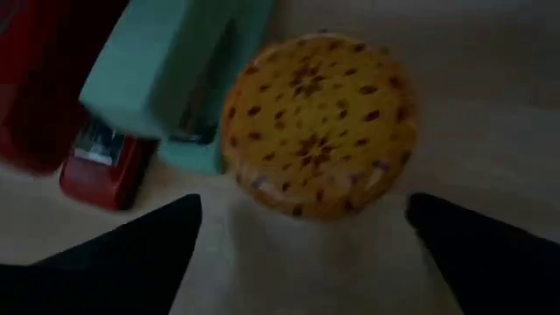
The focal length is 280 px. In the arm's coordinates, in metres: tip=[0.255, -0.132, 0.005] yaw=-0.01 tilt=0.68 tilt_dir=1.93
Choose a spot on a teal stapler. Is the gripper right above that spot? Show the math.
Teal stapler: at (175, 79)
Where the gripper would land: (308, 207)
Offset right in the picture: about -0.039 m
Offset up in the picture: about 0.042 m
Picture right, in the arm's axes = (cos(yaw), sin(yaw)) = (cos(-0.01), sin(-0.01)) = (1.000, -0.010)
Picture up, in the arm's axes = (-sin(yaw), cos(yaw)) = (0.010, 1.000)
Move = offset right * picture right + offset up * picture up = -0.039 * (1.000, -0.010) + 0.042 * (0.010, 1.000) = (-0.039, 0.042) m
Goal = tip + move = (0.255, -0.132) + (-0.039, 0.042) = (0.216, -0.090) m
Length of the move = sqrt((-0.039)^2 + 0.042^2) = 0.057 m
Lined up (within 0.02 m)? 0.057 >= 0.02, so no
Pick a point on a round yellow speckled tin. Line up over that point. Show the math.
Round yellow speckled tin: at (317, 122)
Where the gripper would land: (308, 207)
Offset right in the picture: about 0.008 m
Offset up in the picture: about 0.024 m
Picture right, in the arm's axes = (cos(yaw), sin(yaw)) = (cos(-0.01), sin(-0.01)) = (1.000, -0.010)
Picture up, in the arm's axes = (-sin(yaw), cos(yaw)) = (0.010, 1.000)
Move = offset right * picture right + offset up * picture up = 0.008 * (1.000, -0.010) + 0.024 * (0.010, 1.000) = (0.008, 0.024) m
Goal = tip + move = (0.255, -0.132) + (0.008, 0.024) = (0.263, -0.108) m
Length of the move = sqrt(0.008^2 + 0.024^2) = 0.025 m
Already lined up (within 0.02 m)? 0.025 >= 0.02, so no
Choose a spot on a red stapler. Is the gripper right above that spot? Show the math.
Red stapler: at (52, 96)
Where the gripper would land: (308, 207)
Offset right in the picture: about -0.087 m
Offset up in the picture: about 0.039 m
Picture right, in the arm's axes = (cos(yaw), sin(yaw)) = (cos(-0.01), sin(-0.01)) = (1.000, -0.010)
Picture up, in the arm's axes = (-sin(yaw), cos(yaw)) = (0.010, 1.000)
Move = offset right * picture right + offset up * picture up = -0.087 * (1.000, -0.010) + 0.039 * (0.010, 1.000) = (-0.087, 0.040) m
Goal = tip + move = (0.255, -0.132) + (-0.087, 0.040) = (0.168, -0.092) m
Length of the move = sqrt((-0.087)^2 + 0.040^2) = 0.096 m
Lined up (within 0.02 m)? 0.096 >= 0.02, so no
